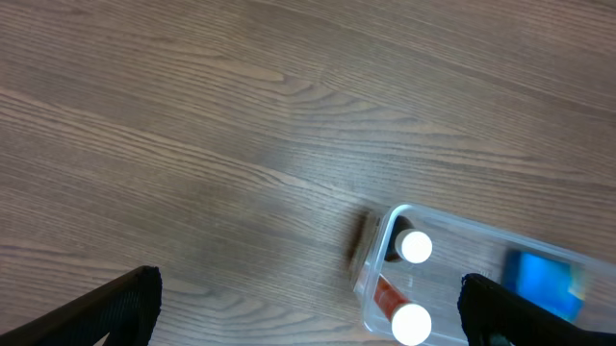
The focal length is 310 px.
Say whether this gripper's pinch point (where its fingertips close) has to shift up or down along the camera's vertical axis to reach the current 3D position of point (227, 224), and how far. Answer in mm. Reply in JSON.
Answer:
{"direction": "down", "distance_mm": 29}

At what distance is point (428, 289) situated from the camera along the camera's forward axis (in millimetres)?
409

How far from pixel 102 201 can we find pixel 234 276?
182mm

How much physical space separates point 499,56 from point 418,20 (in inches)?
5.03

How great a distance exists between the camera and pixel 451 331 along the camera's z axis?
1.344 ft

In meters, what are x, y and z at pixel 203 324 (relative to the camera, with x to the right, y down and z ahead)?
(-0.128, 0.182, 0.376)

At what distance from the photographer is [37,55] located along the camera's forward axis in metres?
0.38

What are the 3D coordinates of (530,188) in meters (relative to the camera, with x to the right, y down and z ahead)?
(0.310, 0.021, 0.434)

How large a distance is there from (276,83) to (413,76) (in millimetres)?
186

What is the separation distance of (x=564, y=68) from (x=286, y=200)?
0.45m

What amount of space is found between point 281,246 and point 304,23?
293 millimetres

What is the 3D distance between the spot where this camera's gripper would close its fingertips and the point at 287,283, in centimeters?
31.3

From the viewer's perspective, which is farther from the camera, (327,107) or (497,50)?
(497,50)

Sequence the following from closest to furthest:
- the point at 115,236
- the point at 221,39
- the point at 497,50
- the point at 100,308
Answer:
the point at 100,308 < the point at 115,236 < the point at 221,39 < the point at 497,50

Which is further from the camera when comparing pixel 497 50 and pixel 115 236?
pixel 497 50

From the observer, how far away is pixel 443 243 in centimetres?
41.5

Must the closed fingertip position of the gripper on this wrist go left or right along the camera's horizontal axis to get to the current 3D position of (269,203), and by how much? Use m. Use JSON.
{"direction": "left", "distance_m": 0.049}

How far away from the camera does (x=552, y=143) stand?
1.450ft

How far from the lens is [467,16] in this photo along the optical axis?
0.44 m

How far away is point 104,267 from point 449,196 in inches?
17.39

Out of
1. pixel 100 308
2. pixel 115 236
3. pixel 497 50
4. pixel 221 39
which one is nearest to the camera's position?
pixel 100 308

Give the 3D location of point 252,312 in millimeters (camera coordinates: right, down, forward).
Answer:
(-70, 171, 383)

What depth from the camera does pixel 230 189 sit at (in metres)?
0.39

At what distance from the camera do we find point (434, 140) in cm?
42.2

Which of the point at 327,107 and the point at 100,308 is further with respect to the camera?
the point at 327,107

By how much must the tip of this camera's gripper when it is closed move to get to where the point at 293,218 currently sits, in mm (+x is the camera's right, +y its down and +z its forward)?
(-20, 23, 300)

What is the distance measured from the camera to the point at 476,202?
1.390 feet
